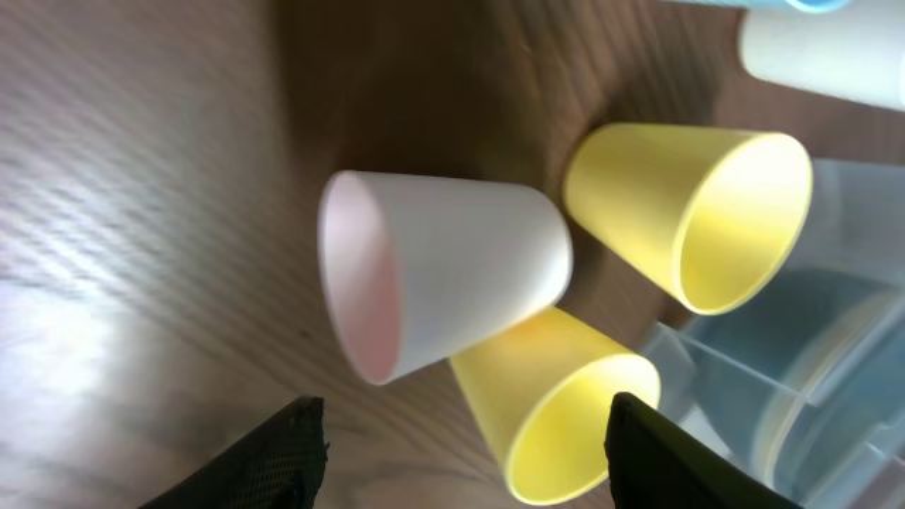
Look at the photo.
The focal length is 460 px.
required vertical end effector shift to the yellow cup at 689,195, wrist frame = 0.019 meters up
left/right shift for the yellow cup at 689,195 = 0.084 meters right
forward end effector travel left to the yellow cup at 689,195 = 0.085 meters
